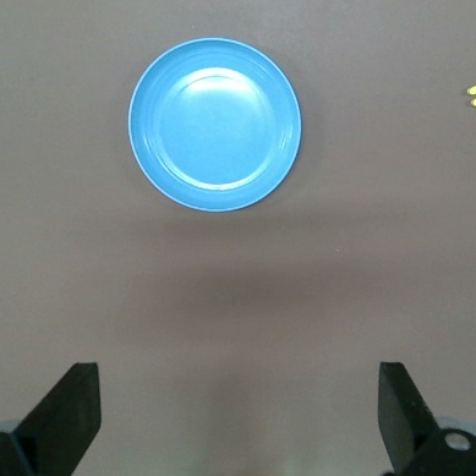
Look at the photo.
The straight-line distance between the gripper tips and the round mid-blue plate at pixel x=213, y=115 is 16.9in.
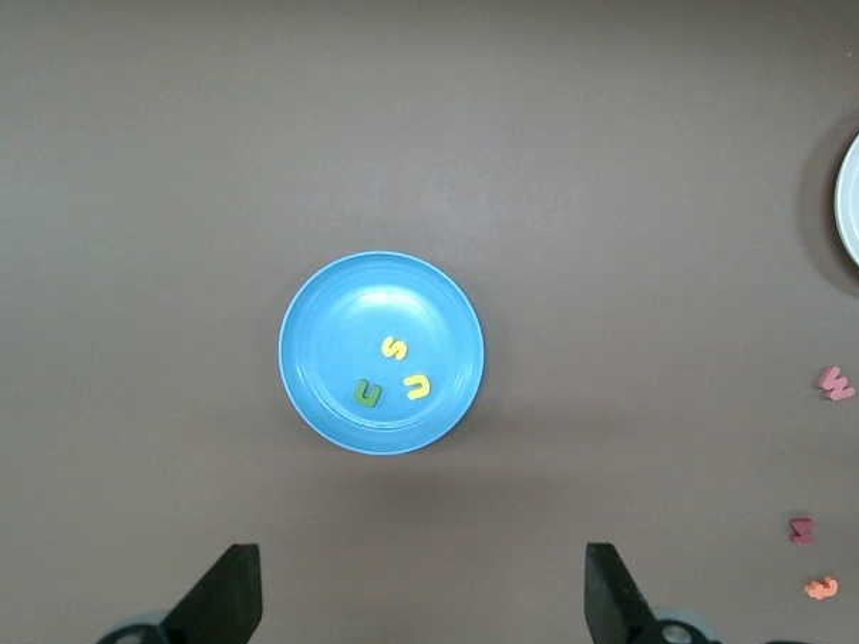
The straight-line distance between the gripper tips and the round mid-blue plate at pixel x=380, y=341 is 15.7in.
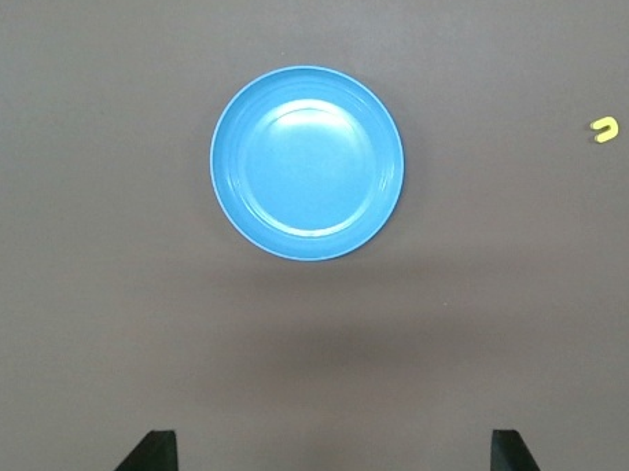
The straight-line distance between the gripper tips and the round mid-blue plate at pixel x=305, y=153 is 16.9in.
